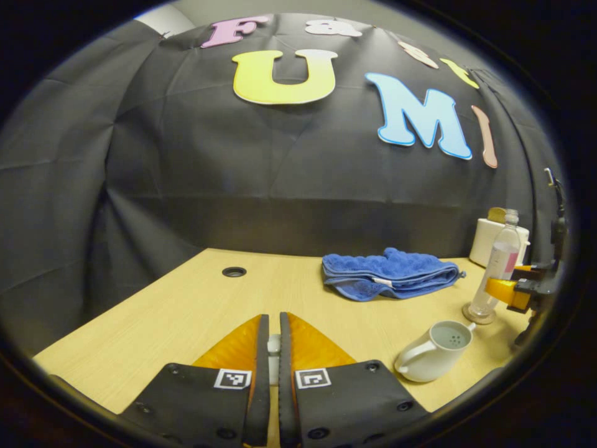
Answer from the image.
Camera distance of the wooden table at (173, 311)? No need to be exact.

~0.26 m.

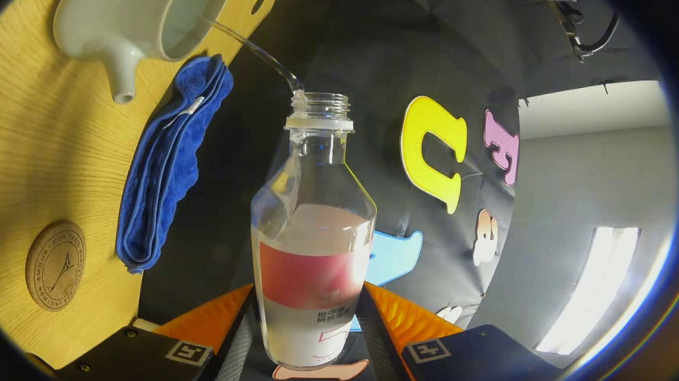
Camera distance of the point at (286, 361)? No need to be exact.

~0.11 m.

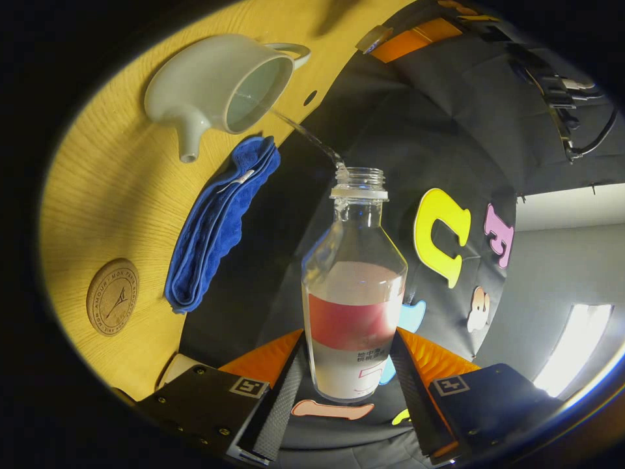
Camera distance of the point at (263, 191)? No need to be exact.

~0.50 m.

